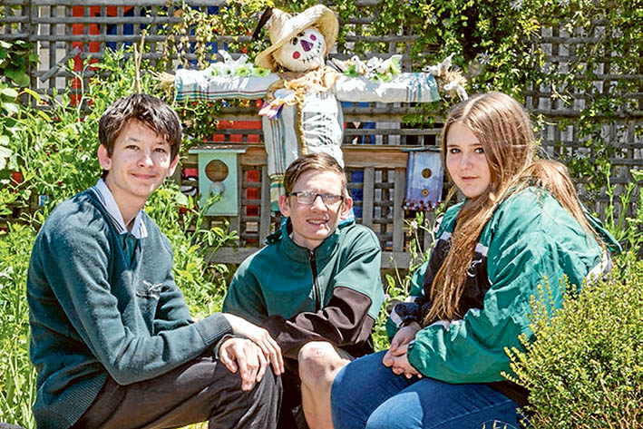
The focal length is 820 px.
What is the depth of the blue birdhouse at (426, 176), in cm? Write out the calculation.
Endpoints: (426, 149), (422, 209)
Actual size ≈ 38.4 cm
Size in the image = √((426 - 422)² + (209 - 149)²) = 60 px
Distance = focal length × actual size / size in the image = 820 × 38.4 / 60 = 524.8 cm
